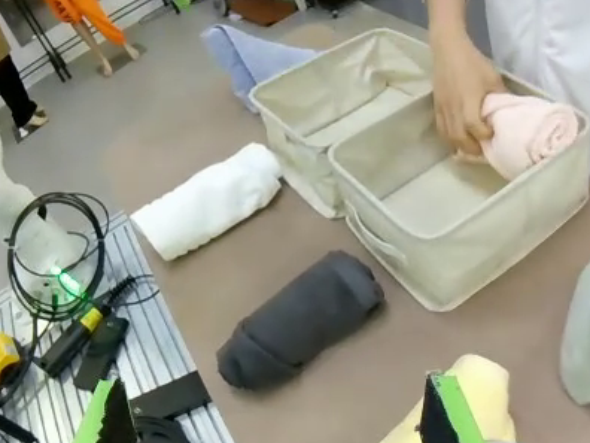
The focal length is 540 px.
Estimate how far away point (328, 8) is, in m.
3.191
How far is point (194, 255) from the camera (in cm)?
83.3
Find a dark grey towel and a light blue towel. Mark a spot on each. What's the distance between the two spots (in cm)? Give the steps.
Dark grey towel: at (332, 299), depth ≈ 61.9 cm
Light blue towel: at (254, 60), depth ≈ 97.6 cm
Difference across the image ≈ 41.1 cm
Depth difference = 97.6 − 61.9 = 35.7 cm
Straight-line distance = √(difference across the image² + depth difference²) = √(41.1² + 35.7²) = 54.4 cm
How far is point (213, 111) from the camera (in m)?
1.099
